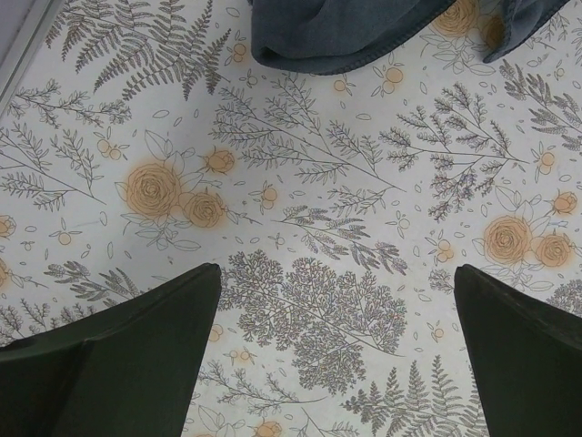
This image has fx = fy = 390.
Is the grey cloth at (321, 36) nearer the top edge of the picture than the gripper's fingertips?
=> yes
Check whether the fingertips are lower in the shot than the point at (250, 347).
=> no
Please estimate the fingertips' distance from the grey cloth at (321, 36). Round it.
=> 19 centimetres
